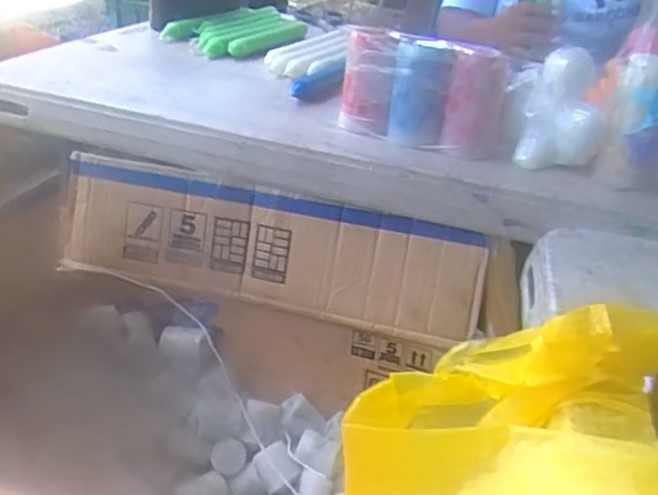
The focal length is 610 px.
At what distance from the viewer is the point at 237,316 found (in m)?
0.639

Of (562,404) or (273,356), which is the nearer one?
(562,404)

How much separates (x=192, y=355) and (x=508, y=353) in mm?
403

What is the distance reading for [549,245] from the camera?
1.447ft

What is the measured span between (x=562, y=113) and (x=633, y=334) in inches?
10.98

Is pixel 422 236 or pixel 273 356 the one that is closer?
pixel 422 236

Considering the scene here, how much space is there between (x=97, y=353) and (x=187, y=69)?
371 mm

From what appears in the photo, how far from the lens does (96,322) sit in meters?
0.628

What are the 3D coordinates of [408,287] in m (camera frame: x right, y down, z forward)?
(0.074, 0.038, 0.573)

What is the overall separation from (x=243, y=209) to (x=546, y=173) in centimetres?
29.2

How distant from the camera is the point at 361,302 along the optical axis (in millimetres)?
585

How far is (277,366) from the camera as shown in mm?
649

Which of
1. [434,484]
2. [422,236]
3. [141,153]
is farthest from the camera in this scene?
[141,153]

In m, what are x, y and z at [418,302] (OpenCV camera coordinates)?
(0.084, 0.052, 0.572)

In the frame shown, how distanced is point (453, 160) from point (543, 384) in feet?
0.972

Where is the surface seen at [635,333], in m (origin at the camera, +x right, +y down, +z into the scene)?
(0.157, 0.044, 0.311)

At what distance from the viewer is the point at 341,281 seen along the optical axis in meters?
0.590

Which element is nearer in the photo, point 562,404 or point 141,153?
point 562,404

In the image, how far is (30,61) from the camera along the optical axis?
0.697 m

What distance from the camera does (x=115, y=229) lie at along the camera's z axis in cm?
63.5

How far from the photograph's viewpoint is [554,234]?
457 millimetres

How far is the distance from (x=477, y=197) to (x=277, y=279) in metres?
0.211

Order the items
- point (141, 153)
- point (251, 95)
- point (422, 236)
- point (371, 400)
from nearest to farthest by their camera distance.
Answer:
point (371, 400), point (422, 236), point (141, 153), point (251, 95)
